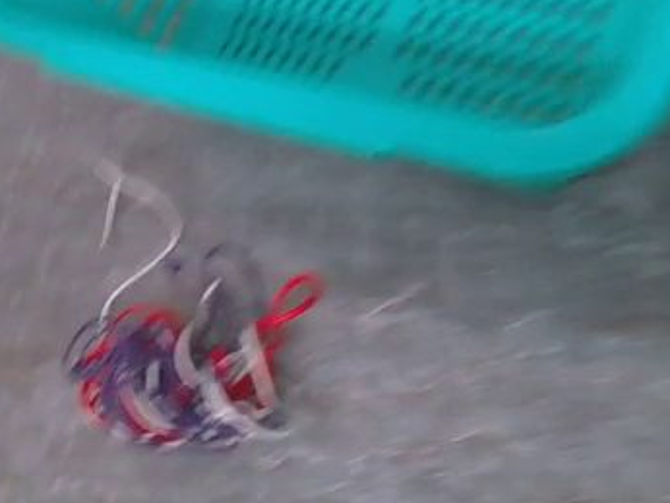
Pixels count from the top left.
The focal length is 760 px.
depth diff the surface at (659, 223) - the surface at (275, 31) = -8 centimetres
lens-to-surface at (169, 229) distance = 35 centimetres
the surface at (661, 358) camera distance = 27 centimetres
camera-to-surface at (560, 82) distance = 31 centimetres
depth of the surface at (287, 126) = 22 centimetres
